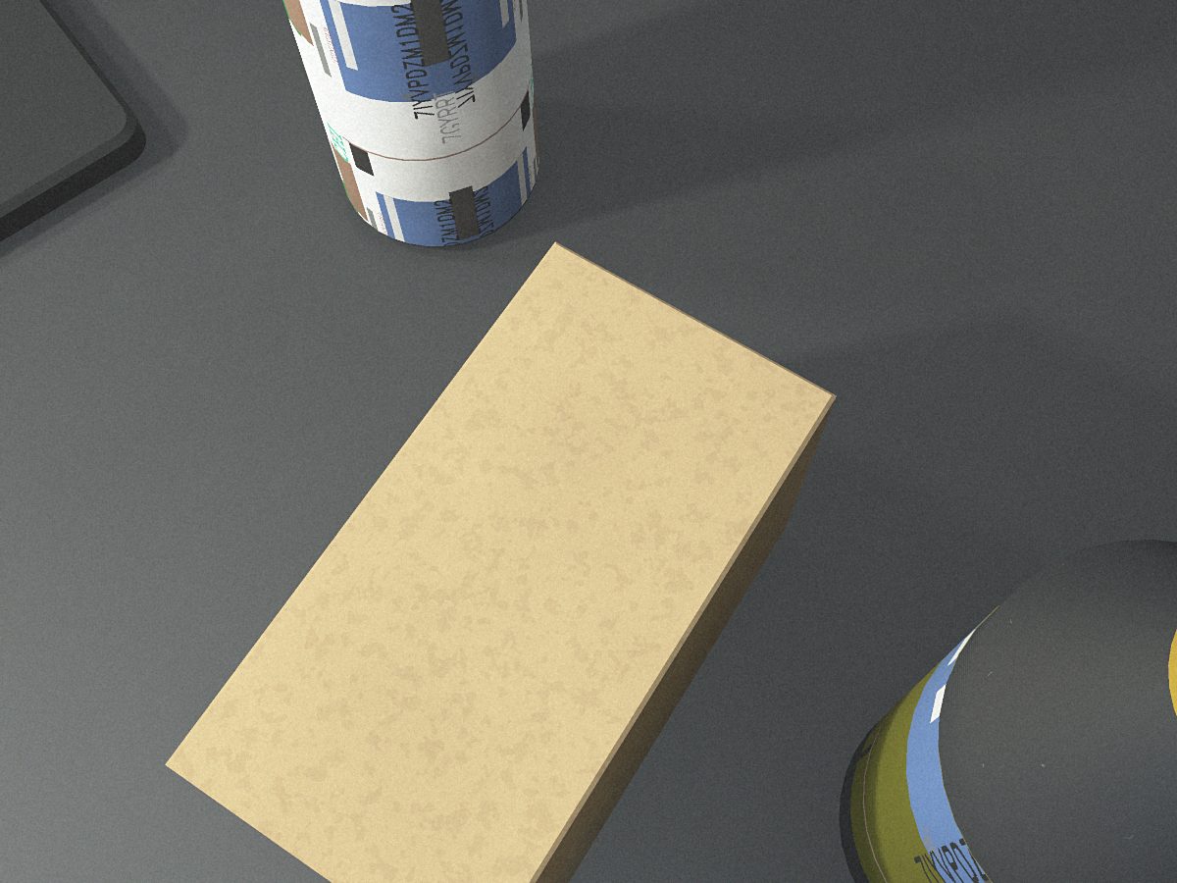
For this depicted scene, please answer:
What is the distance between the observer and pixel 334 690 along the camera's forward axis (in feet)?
0.72

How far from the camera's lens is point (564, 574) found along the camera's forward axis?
0.744ft

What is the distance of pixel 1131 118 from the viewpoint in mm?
357

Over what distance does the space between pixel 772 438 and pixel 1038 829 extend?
86mm

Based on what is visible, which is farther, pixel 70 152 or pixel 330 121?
pixel 70 152

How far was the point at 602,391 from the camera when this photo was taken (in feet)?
0.79

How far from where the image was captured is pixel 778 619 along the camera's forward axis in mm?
303

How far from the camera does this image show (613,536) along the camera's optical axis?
0.753ft

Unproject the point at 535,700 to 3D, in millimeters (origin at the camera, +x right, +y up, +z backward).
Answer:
(-9, -44, -218)

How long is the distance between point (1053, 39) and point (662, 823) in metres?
0.24

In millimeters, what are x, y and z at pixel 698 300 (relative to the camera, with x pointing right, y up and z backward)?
(29, 37, -336)

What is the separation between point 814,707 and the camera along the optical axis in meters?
0.29

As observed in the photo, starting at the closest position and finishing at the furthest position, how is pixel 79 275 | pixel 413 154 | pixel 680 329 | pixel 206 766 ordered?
1. pixel 206 766
2. pixel 680 329
3. pixel 413 154
4. pixel 79 275

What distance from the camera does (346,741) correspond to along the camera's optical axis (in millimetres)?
216

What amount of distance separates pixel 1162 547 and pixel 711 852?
0.434 ft

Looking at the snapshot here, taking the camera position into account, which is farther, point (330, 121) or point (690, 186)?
point (690, 186)

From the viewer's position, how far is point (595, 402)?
240 mm

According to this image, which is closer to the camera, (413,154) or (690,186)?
(413,154)

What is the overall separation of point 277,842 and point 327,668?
2.9 cm

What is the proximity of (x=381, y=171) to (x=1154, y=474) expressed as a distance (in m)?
0.20

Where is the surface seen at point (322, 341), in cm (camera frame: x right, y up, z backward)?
(-6.8, 2.6, -33.3)

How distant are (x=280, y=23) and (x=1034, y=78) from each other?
21.5 centimetres

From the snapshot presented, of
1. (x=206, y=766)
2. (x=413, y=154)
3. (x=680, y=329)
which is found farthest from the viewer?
(x=413, y=154)
